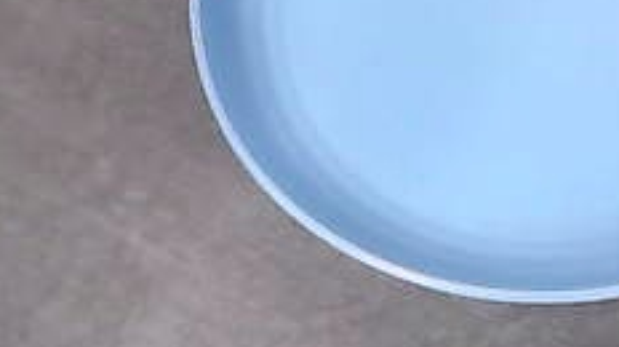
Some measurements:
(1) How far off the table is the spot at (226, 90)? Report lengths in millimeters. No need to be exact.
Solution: 17 millimetres
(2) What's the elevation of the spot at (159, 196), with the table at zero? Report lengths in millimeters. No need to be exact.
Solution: 0 millimetres
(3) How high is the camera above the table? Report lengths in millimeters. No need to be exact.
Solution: 321 millimetres
